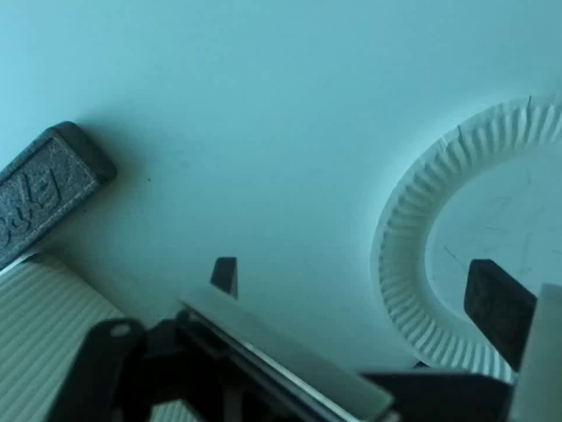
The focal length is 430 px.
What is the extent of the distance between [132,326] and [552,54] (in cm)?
30.1

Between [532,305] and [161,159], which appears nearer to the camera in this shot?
[532,305]

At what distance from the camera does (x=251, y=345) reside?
91mm

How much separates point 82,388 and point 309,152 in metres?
0.24

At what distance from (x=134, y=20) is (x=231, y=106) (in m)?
0.08

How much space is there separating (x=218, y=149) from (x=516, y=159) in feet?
0.68

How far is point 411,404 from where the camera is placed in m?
0.08

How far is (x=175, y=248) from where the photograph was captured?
1.111ft

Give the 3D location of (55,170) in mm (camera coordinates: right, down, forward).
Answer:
(-157, -28, 295)

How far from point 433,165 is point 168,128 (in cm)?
18.5

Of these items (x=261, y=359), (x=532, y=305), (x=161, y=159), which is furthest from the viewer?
(x=161, y=159)

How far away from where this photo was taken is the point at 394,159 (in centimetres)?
30.6

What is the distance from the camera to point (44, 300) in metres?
0.31

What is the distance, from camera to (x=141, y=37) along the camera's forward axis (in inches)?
11.25

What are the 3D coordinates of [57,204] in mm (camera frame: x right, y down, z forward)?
(-160, -5, 304)

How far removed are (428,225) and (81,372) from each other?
0.28 metres

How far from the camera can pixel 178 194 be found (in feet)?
1.06

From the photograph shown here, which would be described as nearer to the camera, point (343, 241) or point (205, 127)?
point (205, 127)

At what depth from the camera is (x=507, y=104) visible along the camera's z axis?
0.907 feet

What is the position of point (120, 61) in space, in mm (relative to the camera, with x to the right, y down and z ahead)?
(-110, -102, 292)

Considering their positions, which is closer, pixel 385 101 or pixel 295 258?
pixel 385 101

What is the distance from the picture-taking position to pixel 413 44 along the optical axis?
279 millimetres

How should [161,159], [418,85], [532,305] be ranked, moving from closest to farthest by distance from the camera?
[532,305]
[418,85]
[161,159]
